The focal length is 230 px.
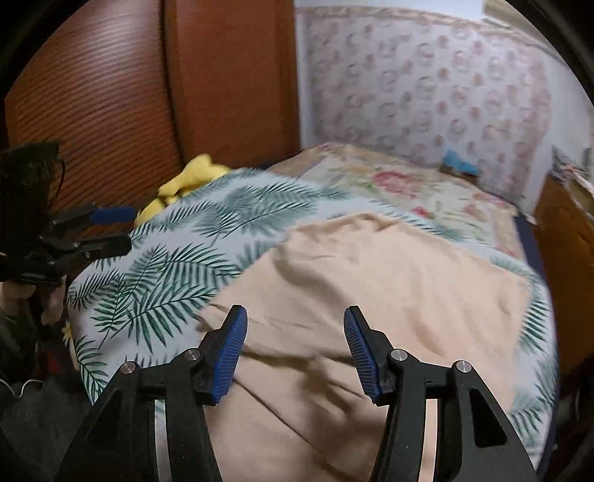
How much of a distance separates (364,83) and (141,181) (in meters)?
1.953

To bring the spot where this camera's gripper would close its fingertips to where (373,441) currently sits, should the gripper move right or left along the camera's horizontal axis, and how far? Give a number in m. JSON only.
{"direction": "right", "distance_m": 0.068}

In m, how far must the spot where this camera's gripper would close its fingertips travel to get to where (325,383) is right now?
0.109

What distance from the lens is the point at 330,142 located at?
214.4cm

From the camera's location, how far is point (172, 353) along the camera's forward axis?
215 mm

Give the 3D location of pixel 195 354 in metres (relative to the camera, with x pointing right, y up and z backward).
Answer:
(-0.037, -0.037, -0.075)

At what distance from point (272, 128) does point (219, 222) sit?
3.159 ft

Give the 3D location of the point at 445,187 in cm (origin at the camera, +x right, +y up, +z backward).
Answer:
(85.5, 38.3, -106.2)

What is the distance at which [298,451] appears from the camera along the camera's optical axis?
5.66 inches

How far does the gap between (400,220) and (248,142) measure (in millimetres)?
929

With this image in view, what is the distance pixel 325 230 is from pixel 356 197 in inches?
5.74

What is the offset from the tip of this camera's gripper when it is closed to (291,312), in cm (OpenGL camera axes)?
(-0.5, -2.8, -12.4)

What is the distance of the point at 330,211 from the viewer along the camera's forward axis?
415 mm

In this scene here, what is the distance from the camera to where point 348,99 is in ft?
5.767

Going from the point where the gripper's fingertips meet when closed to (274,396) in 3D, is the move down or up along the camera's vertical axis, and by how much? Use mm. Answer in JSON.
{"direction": "down", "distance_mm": 96}

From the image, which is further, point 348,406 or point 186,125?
point 186,125

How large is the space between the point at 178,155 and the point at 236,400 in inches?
36.34

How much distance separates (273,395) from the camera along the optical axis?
0.610ft

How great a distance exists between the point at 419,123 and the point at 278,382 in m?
2.151

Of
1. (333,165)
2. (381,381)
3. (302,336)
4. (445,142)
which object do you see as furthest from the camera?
(445,142)

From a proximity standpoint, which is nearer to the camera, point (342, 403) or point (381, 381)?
point (381, 381)

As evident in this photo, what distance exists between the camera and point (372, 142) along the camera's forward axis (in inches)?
75.10

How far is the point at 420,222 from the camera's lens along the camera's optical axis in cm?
37.8

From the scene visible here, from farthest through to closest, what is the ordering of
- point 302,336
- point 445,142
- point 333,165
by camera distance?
point 445,142 > point 333,165 > point 302,336

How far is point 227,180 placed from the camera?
53.8 cm

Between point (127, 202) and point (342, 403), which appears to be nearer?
point (342, 403)

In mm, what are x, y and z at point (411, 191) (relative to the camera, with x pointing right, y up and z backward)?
(586, 317, -1021)
